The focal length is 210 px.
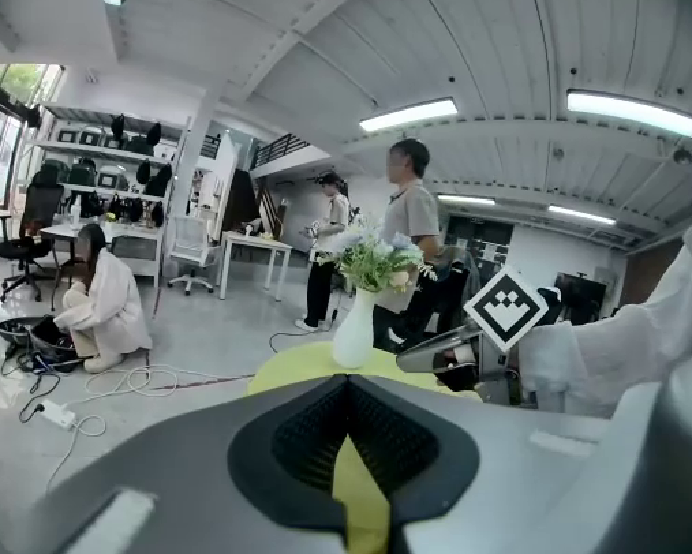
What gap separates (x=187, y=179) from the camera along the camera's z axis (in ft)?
6.991

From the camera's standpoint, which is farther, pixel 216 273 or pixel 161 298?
pixel 216 273

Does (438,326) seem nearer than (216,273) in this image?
Yes

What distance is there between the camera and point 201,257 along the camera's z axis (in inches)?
78.05

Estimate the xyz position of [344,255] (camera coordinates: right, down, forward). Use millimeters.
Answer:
(-3, -43, 412)

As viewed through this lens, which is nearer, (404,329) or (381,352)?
(381,352)

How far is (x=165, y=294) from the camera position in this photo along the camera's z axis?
1794 millimetres

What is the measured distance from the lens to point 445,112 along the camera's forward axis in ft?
5.055

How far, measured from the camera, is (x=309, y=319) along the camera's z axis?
2154 mm

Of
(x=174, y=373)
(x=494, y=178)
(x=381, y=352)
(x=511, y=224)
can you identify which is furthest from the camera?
(x=511, y=224)

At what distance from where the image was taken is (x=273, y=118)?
267.0cm

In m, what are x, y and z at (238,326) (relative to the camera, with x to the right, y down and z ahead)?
(-0.985, 0.456, 1.728)

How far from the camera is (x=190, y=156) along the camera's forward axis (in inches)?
81.35

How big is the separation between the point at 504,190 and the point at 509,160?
1.029 metres

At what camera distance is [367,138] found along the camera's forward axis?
10.289ft

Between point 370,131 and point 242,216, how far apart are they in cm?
467.1

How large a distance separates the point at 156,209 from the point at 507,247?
624.3 centimetres

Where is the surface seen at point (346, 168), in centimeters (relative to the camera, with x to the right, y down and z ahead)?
(0.5, -257.8, 456.1)

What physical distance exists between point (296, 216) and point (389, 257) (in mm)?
5782

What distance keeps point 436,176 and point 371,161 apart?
1.400 meters

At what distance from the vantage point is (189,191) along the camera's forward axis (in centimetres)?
218.4

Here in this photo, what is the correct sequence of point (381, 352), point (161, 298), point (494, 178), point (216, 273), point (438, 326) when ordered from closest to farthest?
1. point (381, 352)
2. point (438, 326)
3. point (161, 298)
4. point (216, 273)
5. point (494, 178)

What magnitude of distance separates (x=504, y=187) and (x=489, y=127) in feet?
6.496
